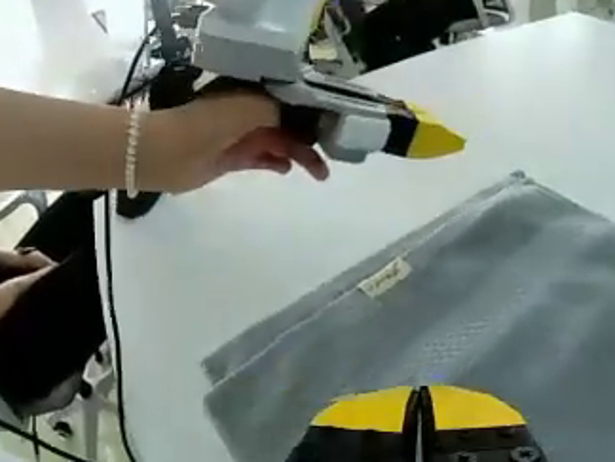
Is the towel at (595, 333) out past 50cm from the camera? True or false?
false

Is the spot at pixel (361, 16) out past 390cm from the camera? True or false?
false

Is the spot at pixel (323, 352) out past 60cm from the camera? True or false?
false

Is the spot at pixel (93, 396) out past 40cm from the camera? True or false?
true

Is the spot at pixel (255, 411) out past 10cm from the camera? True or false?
true

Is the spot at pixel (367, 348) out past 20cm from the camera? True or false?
true

